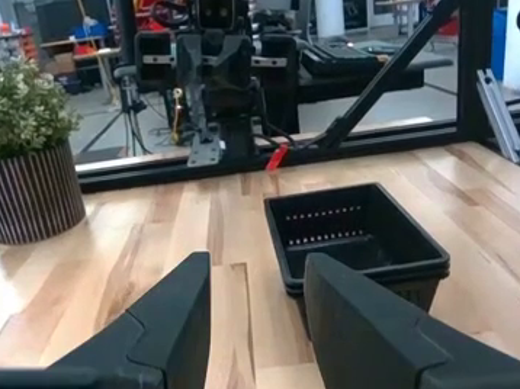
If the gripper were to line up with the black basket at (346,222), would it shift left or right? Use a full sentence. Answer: Compared with the jaws, the black basket at (346,222) is off to the right.
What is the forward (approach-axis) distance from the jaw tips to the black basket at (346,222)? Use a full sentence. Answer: Depth-wise, along the approach, the black basket at (346,222) lies in front of the fingers by 31.5 cm.
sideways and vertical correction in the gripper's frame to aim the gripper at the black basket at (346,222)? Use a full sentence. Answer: Aligning the claw with the black basket at (346,222) in the gripper's own frame takes 11.3 cm right and 12.7 cm down.
